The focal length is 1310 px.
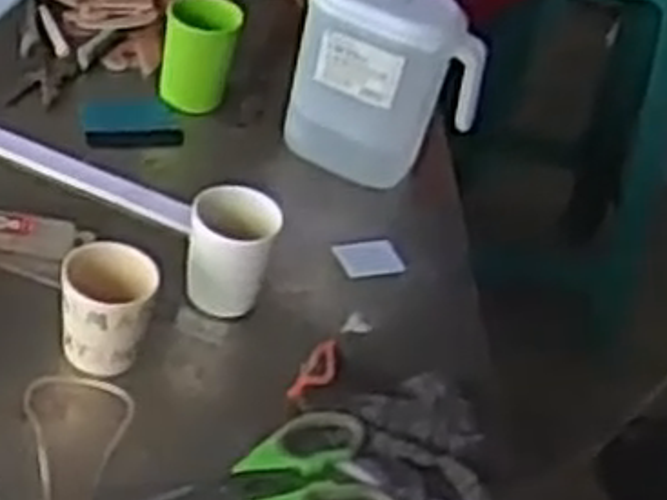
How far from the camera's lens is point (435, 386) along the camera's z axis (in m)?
1.105

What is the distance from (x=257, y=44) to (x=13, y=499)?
81.5cm

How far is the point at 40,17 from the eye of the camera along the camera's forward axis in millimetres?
1439

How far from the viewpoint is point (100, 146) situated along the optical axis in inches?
52.10

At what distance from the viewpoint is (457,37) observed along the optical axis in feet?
4.260

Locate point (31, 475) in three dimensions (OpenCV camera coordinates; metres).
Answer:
(-0.215, 0.163, 0.942)

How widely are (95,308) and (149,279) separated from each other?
5.1cm

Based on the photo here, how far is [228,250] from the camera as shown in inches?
43.43

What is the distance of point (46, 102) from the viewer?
133.9cm

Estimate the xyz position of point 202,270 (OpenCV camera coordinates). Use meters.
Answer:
(-0.110, 0.017, 1.118)

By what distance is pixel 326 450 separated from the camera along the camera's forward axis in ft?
3.420

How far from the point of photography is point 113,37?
1.439 m

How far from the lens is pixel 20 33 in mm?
1401

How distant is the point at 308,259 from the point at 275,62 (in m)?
0.425

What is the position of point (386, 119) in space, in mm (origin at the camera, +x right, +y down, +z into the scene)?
(48, -125, 1285)
